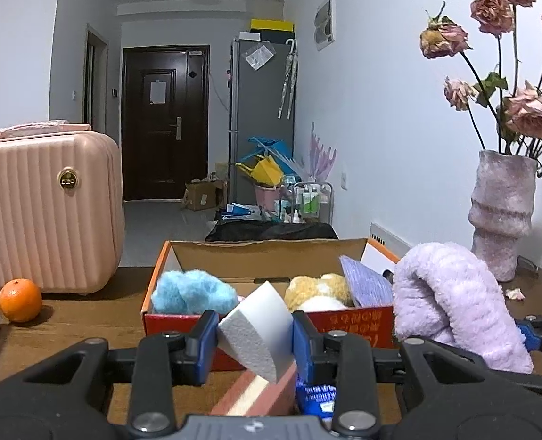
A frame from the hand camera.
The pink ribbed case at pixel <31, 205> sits 15.7 inches from the camera.
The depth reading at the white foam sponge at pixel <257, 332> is 5.0 inches.
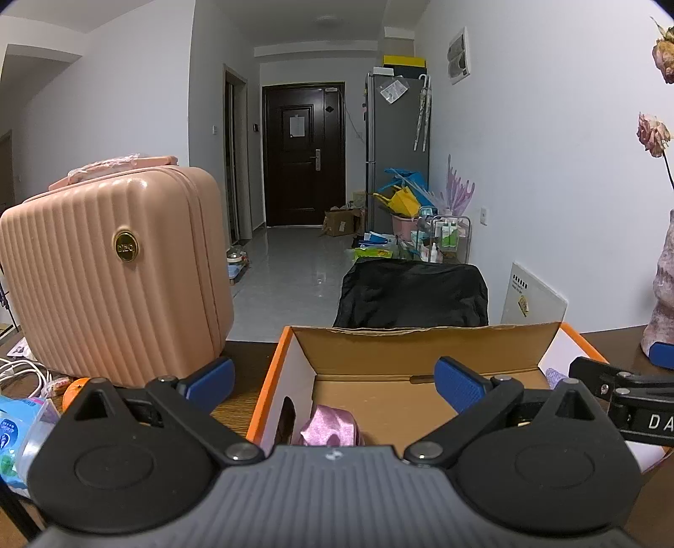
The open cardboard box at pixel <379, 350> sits 12.8 inches from the camera.
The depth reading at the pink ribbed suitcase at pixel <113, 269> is 9.1 inches.
